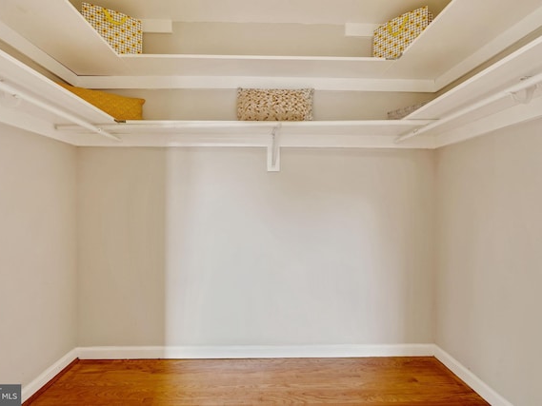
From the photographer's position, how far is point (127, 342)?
6.81ft

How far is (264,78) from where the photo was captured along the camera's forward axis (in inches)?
82.7

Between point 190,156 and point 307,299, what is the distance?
1.24 m

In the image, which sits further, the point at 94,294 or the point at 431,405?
the point at 94,294

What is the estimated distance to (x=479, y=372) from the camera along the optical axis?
1.78 meters

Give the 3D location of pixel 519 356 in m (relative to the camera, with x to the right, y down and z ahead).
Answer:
(1.15, 0.71, 1.52)

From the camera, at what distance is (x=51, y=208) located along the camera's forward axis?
1796mm

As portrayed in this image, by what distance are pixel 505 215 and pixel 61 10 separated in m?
2.26

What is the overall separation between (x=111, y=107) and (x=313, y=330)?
1903mm

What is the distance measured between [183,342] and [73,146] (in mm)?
1465

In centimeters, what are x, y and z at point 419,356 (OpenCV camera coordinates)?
(99, 103, 218)

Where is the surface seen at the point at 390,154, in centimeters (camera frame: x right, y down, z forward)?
(80, -33, 219)

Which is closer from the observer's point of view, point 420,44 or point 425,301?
point 420,44

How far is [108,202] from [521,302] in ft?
7.68

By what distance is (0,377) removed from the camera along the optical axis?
1.43 meters

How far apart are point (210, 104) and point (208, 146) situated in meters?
0.29

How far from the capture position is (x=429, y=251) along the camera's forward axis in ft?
7.25

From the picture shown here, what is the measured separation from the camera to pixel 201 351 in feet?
6.85

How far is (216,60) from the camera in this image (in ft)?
6.04

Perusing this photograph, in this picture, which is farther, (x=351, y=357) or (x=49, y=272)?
(x=351, y=357)

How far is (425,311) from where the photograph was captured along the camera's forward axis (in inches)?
86.7
